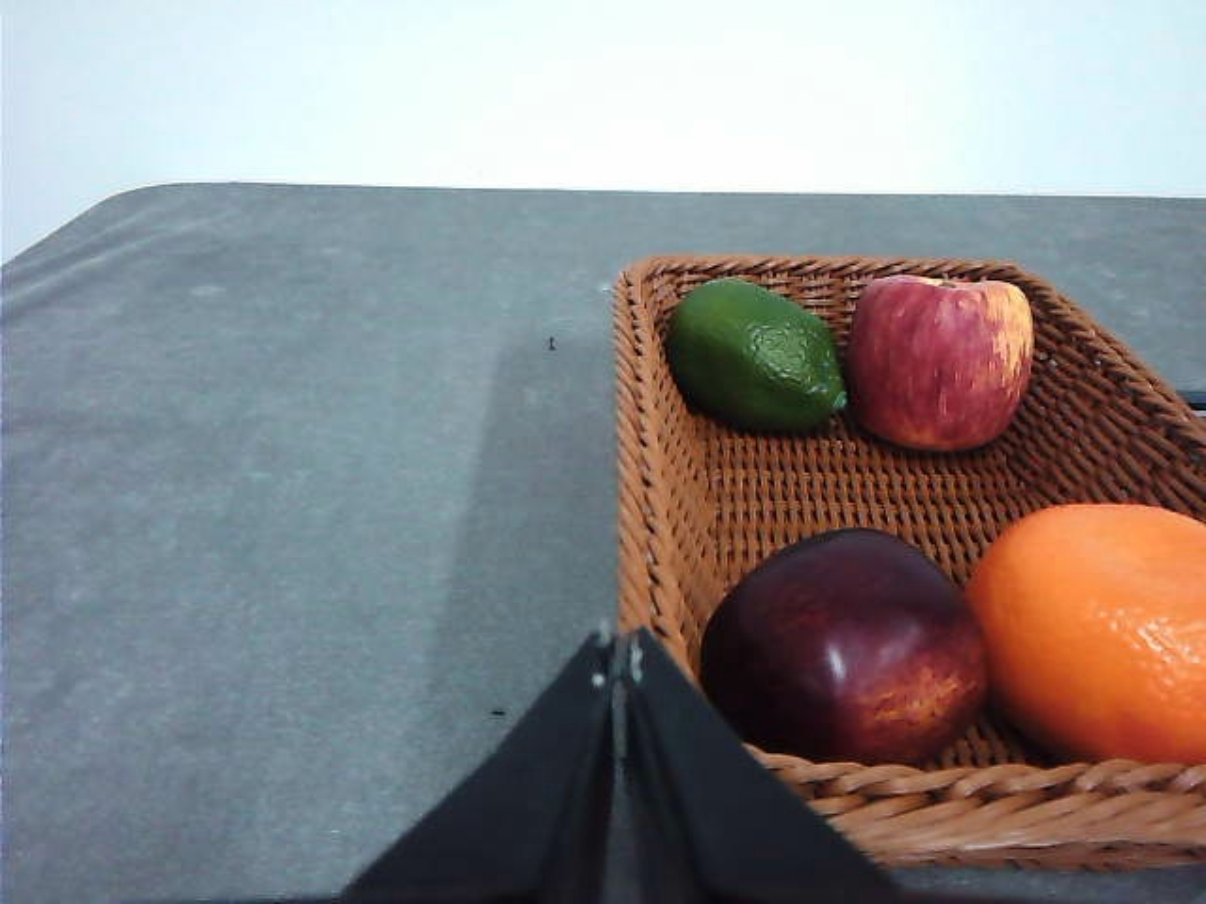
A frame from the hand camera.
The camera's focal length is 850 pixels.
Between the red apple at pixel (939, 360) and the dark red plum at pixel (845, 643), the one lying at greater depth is the red apple.
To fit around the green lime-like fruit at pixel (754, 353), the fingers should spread 58 millimetres.
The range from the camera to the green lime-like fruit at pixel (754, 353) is 347 millimetres.
